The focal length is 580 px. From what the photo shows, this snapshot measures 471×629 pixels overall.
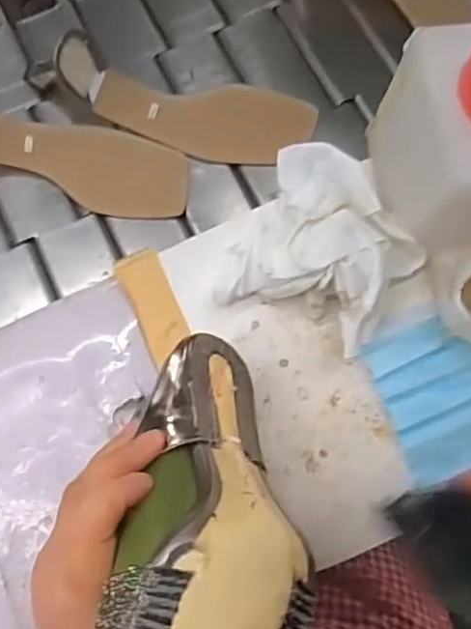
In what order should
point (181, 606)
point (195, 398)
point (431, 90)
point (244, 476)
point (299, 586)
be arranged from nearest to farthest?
point (181, 606) → point (299, 586) → point (244, 476) → point (195, 398) → point (431, 90)

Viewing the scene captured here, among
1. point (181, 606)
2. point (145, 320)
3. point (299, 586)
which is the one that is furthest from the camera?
point (145, 320)

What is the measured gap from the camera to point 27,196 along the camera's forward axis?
51.3cm

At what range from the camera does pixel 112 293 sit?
450mm

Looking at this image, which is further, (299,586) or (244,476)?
(244,476)

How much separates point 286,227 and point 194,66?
232 millimetres

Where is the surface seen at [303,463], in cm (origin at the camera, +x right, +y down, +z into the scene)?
(4.7, 10.2, 39.8)

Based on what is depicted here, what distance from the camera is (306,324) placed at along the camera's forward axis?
0.43 meters

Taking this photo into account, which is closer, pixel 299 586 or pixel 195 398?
pixel 299 586

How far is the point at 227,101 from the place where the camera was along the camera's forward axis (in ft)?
1.75

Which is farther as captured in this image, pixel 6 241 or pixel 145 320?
pixel 6 241

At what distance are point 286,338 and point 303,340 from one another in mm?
13

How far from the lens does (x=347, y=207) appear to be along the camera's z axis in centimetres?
43.9

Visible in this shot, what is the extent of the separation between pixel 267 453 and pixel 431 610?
0.27 m

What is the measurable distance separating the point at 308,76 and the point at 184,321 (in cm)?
28.7

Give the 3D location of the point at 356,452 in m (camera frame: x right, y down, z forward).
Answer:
(0.083, 0.095, 0.400)

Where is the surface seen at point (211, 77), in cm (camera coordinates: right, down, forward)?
(-2.3, -22.2, 56.2)

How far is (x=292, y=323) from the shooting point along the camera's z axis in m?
0.43

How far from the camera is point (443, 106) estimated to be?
1.213ft

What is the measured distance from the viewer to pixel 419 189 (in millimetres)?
400

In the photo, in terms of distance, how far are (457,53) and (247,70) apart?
0.827 ft

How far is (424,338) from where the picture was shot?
0.43 m

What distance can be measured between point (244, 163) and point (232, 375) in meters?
0.25
